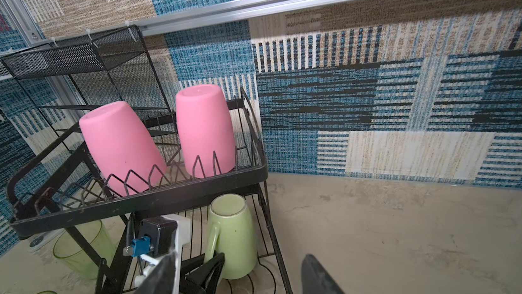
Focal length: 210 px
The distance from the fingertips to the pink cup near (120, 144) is 0.228 m.
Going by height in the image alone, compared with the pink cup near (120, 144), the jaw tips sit lower.
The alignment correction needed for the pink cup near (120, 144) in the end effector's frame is 0.147 m left and 0.025 m down.
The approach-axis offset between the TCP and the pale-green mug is 0.168 m.
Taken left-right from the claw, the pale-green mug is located 0.014 m left.
